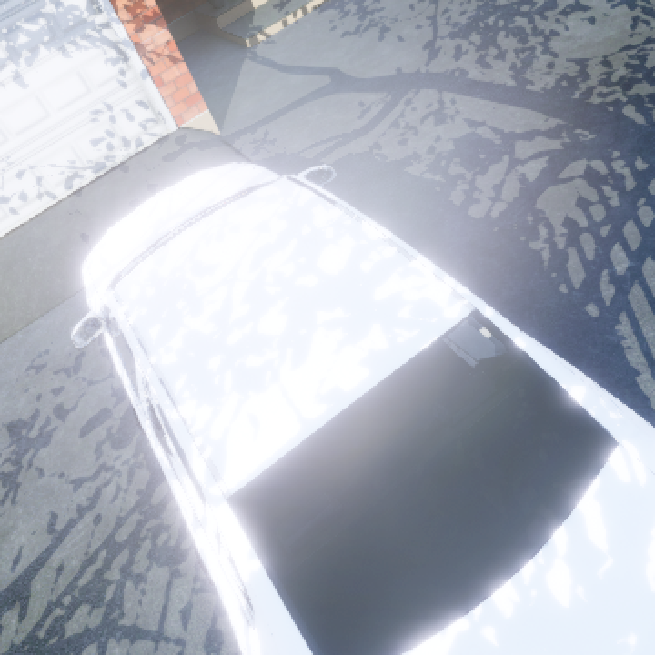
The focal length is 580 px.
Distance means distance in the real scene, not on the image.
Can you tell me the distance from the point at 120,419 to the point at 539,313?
3035 millimetres

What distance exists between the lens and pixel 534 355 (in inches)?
86.1

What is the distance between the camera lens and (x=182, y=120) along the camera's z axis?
6.53 metres

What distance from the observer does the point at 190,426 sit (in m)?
2.23

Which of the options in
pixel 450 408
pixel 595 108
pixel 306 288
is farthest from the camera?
pixel 595 108

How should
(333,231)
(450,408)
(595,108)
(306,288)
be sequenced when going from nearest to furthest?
(450,408), (306,288), (333,231), (595,108)

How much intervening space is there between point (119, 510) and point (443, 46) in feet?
19.2

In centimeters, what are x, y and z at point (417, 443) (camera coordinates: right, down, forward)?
(33, 43, 228)

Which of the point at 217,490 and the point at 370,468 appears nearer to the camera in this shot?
the point at 217,490

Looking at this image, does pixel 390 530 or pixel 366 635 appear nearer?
pixel 366 635

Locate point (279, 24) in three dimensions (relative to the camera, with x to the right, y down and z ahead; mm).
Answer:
(-745, -4613, 8444)

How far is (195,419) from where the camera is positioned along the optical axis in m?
2.24

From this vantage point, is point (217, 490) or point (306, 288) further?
point (306, 288)

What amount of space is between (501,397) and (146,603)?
2.36 metres

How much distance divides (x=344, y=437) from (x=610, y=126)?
358 centimetres

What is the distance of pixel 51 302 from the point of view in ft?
18.3

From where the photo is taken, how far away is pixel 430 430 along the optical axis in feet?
7.52

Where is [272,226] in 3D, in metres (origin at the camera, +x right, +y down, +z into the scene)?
(-0.28, -0.50, 2.82)

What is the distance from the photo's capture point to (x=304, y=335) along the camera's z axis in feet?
7.59

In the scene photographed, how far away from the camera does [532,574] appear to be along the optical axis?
1902 millimetres

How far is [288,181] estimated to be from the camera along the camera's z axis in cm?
317

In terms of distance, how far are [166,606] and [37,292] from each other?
362 cm

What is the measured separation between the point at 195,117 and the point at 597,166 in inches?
171
